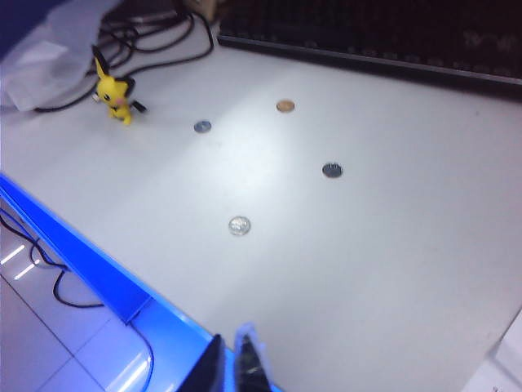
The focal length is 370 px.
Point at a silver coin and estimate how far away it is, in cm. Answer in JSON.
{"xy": [240, 224], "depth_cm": 31.8}
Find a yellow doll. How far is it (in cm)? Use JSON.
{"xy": [112, 90], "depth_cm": 38.7}
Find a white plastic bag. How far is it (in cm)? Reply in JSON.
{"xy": [50, 61], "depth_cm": 45.7}
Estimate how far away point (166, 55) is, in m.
0.504
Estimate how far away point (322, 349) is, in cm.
25.0
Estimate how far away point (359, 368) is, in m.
0.241
